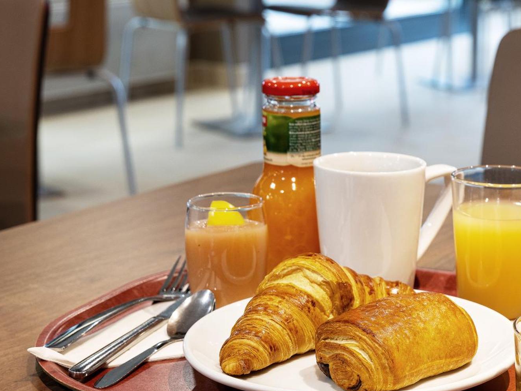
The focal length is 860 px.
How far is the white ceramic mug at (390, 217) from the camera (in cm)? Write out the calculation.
Edges: (315, 203), (452, 203)
Real size ≈ 11.4 cm
Size in pixels = 452 − 315 = 137 px
Depth = focal length × real size ÷ size in pixels = 860 × 11.4 ÷ 137 = 71.6 cm
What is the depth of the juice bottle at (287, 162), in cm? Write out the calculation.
Edges: (273, 77), (271, 271)
Real size ≈ 16.8 cm
Size in pixels = √((273 − 271)² + (271 − 77)²) = 194 px
Depth = focal length × real size ÷ size in pixels = 860 × 16.8 ÷ 194 = 74.5 cm
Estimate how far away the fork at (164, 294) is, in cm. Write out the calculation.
Edges: (49, 348), (185, 260)
Real size ≈ 13.1 cm
Size in pixels = √((185 − 49)² + (348 − 260)²) = 162 px
Depth = focal length × real size ÷ size in pixels = 860 × 13.1 ÷ 162 = 69.5 cm
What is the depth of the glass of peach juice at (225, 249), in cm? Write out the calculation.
Edges: (220, 192), (220, 307)
Real size ≈ 9.6 cm
Size in pixels = 307 − 192 = 115 px
Depth = focal length × real size ÷ size in pixels = 860 × 9.6 ÷ 115 = 71.8 cm
